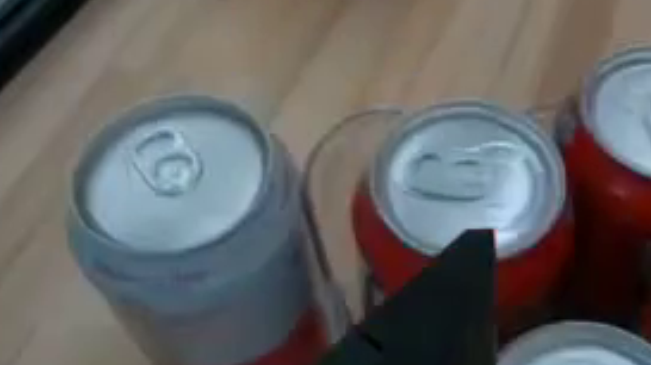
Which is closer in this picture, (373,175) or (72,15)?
(373,175)

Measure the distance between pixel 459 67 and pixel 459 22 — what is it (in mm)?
34

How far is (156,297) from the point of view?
22.6 centimetres

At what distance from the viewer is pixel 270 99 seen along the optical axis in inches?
15.82

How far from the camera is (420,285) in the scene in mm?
85

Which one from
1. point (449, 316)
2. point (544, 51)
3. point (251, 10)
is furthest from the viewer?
point (251, 10)

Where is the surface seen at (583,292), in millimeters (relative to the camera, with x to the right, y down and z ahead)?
(86, 37, 252)

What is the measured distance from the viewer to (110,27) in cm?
44.0

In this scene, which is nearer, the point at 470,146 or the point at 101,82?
the point at 470,146

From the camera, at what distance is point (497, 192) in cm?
21.0

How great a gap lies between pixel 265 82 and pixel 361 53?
5.1 centimetres

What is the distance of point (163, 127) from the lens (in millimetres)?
240

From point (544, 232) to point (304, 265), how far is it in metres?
0.078

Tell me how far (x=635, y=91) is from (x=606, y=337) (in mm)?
83

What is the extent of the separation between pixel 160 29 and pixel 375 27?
0.113 m

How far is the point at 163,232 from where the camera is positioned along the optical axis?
0.723 ft

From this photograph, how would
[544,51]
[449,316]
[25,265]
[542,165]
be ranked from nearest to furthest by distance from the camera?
[449,316], [542,165], [25,265], [544,51]

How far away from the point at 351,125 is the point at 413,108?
0.032 meters

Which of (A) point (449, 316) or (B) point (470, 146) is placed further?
(B) point (470, 146)

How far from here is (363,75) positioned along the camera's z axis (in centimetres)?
40.6

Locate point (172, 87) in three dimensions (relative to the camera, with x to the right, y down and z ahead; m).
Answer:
(-0.074, -0.049, 0.412)

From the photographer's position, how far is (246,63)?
41.7 centimetres

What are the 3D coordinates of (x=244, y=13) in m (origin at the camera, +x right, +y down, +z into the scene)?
(-0.043, -0.093, 0.438)
